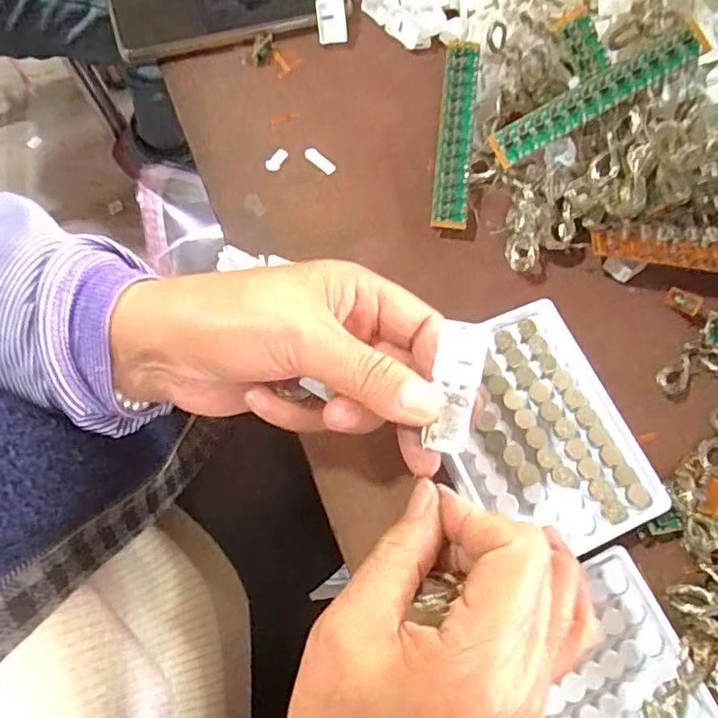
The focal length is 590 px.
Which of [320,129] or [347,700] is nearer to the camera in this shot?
[347,700]

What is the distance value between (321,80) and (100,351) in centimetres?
27.3

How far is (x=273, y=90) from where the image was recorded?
16.48 inches

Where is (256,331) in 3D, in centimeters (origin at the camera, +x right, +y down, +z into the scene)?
(-4.0, -1.1, 23.2)

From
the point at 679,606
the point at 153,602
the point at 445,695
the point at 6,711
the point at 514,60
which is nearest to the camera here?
the point at 445,695

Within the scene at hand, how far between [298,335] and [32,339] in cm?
11.2

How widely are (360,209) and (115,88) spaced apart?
120.4 centimetres

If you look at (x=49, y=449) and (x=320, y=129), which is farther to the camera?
(x=320, y=129)

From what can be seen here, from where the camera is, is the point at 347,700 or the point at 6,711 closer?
the point at 347,700

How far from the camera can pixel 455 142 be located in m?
0.382

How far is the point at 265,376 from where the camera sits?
0.243m

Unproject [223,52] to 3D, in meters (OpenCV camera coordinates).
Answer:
(-0.096, -0.218, 0.424)

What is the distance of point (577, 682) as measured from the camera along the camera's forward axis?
295 mm

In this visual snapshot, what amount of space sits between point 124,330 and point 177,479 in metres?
0.159

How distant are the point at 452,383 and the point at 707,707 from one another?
0.684ft

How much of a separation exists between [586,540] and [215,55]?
0.397 meters

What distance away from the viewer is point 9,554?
23.1 centimetres

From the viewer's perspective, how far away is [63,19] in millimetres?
715

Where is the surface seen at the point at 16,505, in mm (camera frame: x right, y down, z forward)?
(-131, 56, 230)

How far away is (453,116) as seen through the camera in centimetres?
38.3

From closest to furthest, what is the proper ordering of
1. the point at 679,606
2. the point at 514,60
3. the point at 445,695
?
the point at 445,695 → the point at 679,606 → the point at 514,60

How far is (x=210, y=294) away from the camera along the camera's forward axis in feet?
0.793

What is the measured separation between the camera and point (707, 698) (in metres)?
0.288
